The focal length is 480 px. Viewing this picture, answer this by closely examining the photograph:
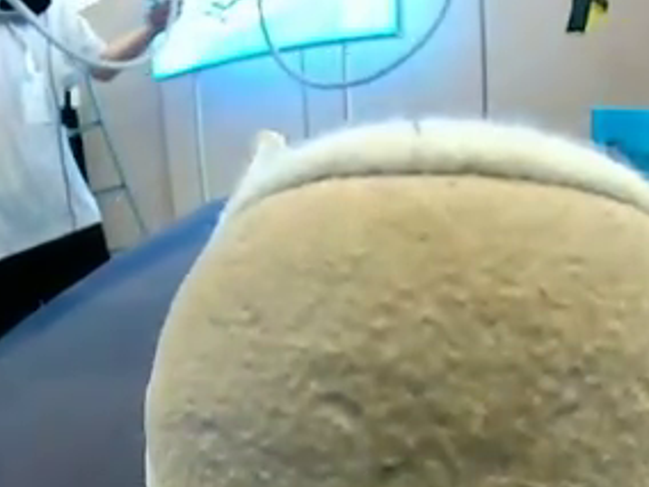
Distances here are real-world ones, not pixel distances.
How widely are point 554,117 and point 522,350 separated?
1.891 m

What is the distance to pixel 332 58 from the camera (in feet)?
5.875

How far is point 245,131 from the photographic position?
195.0 centimetres

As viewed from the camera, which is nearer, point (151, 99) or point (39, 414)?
point (39, 414)

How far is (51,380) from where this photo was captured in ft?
0.923

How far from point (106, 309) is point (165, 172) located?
1.787m

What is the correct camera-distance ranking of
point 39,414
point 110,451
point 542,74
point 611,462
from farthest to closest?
1. point 542,74
2. point 39,414
3. point 110,451
4. point 611,462

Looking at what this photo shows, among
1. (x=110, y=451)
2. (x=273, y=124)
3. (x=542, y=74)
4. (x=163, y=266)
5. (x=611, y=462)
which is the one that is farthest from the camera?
(x=273, y=124)

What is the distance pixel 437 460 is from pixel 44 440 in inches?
9.82

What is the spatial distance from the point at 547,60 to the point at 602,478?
1898 millimetres

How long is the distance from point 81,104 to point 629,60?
2.266 meters

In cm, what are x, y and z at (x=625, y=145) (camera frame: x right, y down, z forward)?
(34.1, -13.6, 48.5)

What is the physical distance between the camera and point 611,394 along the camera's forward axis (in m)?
0.041

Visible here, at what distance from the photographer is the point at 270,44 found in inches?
69.17

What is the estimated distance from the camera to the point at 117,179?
7.003 feet

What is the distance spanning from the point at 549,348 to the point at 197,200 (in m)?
2.118

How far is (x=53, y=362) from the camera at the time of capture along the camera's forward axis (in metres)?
0.311

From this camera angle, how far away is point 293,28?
171.3cm

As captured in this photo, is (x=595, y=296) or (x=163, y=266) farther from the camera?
(x=163, y=266)

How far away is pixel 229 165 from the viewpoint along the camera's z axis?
2002 mm

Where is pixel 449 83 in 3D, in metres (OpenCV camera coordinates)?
(0.450, -0.646, 1.786)

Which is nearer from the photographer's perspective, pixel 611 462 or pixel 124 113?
pixel 611 462

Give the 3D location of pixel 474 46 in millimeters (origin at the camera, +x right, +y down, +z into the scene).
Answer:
(528, -795, 1720)
